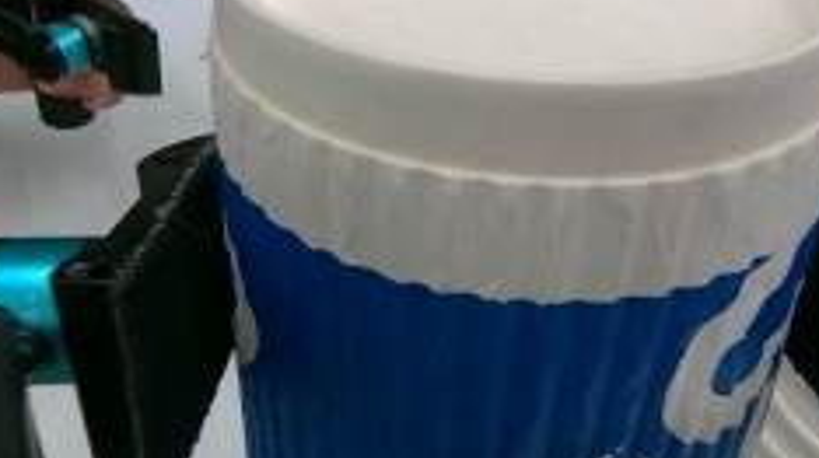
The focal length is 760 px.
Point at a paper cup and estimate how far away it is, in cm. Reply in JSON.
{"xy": [537, 29], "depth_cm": 7.0}
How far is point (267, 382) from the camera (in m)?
0.085
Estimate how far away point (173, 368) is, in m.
0.083
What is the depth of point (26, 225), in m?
0.340
